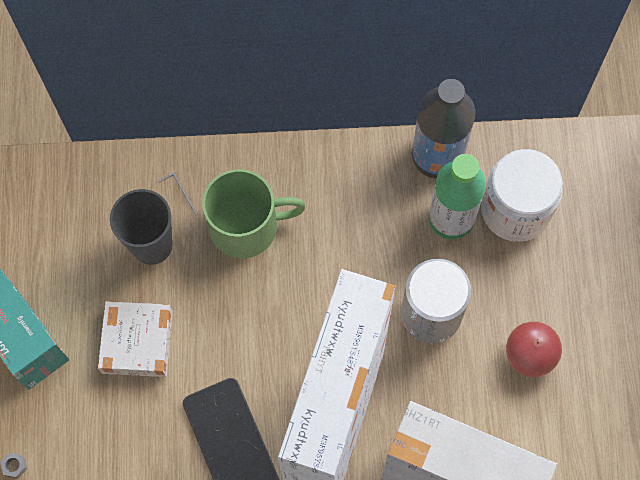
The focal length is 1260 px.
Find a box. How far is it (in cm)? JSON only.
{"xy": [135, 339], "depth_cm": 149.0}
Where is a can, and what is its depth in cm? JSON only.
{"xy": [435, 300], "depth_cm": 142.0}
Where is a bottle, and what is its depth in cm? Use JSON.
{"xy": [442, 127], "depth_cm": 145.3}
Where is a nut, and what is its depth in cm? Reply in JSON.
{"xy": [8, 460], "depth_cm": 146.6}
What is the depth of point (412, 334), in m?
1.509
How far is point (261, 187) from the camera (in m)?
1.522
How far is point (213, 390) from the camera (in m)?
1.492
